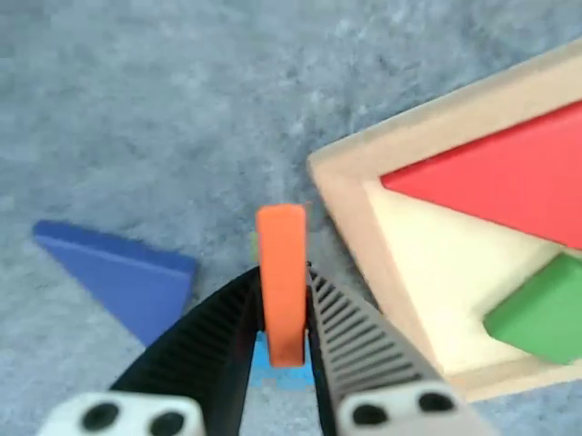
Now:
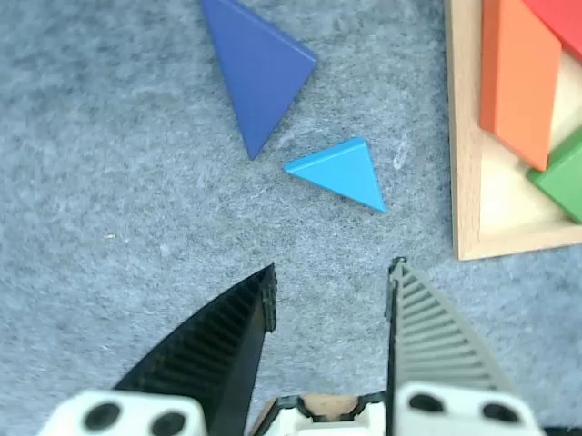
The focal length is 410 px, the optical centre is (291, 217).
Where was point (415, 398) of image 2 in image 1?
on the gripper
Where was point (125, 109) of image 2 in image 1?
[20, 332]
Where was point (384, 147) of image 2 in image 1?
hidden
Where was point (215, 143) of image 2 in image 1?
[123, 343]
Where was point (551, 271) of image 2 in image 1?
[546, 393]
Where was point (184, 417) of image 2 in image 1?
on the gripper
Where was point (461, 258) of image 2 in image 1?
hidden
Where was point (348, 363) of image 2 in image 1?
out of view
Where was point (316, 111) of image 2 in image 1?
hidden
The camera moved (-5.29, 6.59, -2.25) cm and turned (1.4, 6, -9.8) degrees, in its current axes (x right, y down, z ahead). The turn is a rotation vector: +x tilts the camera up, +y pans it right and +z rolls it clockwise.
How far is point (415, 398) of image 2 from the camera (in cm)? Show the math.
Same point in image 1: it moves with the camera, so can't triangulate
Estimated depth ≈ 7.1 cm
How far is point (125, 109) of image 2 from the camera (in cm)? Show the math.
Same point in image 1: (20, 332)
Lens distortion: small
With the camera's turn undone = (20, 332) rotated by (-1.4, -6, 9.8) degrees = (-67, 297)
Shift in x = -67 - 125 = -192 px
Pixels from centre = -67 - 291 = -358 px
Depth = (focal length * move right - pixels from centre * move ahead) / shift = (410 * (-5.29) - (-358) * (-2.25)) / (-192) = (-2168.9 - 805.5) / (-192) = -2974.4 / (-192) = 15.5 cm
